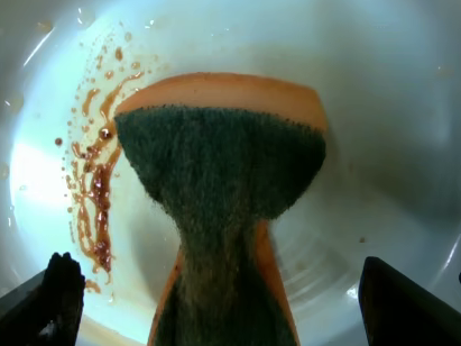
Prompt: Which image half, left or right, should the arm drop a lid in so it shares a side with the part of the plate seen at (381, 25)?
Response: right

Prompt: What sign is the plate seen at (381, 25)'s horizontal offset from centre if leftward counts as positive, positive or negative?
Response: negative

